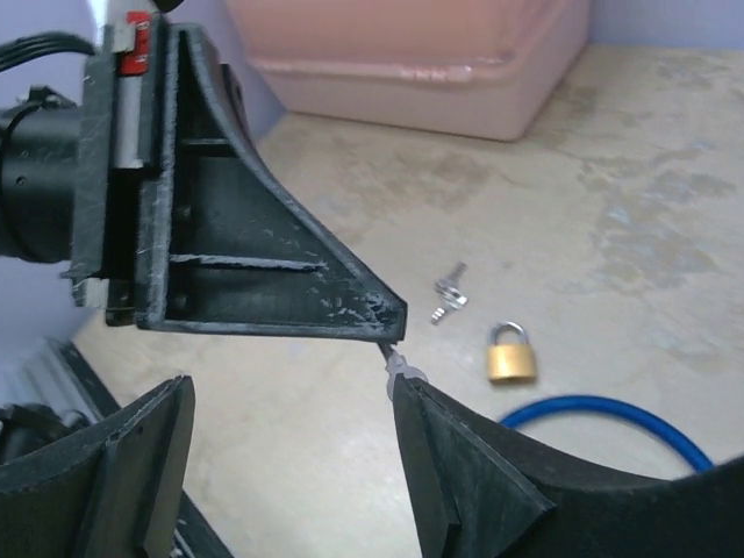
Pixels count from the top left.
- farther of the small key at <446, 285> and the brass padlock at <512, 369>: the small key
